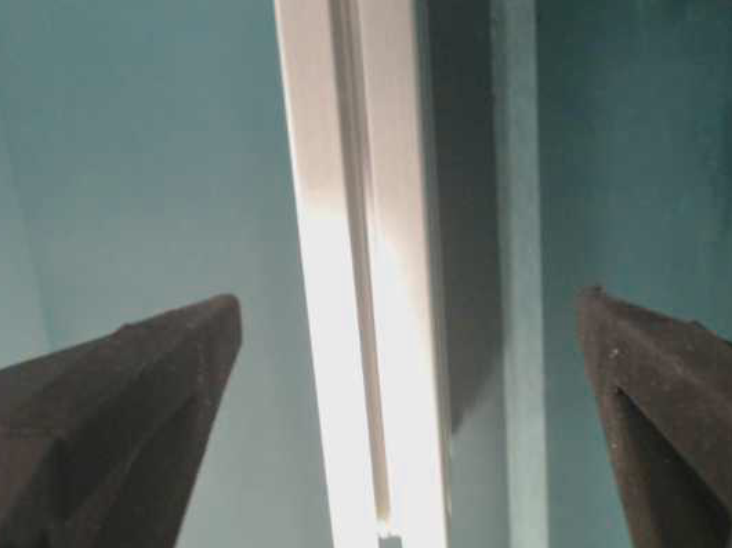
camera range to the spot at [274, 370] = 27.3 centimeters
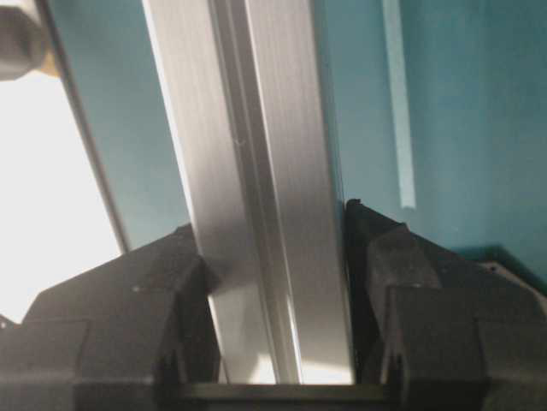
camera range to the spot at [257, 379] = 12.5 centimeters
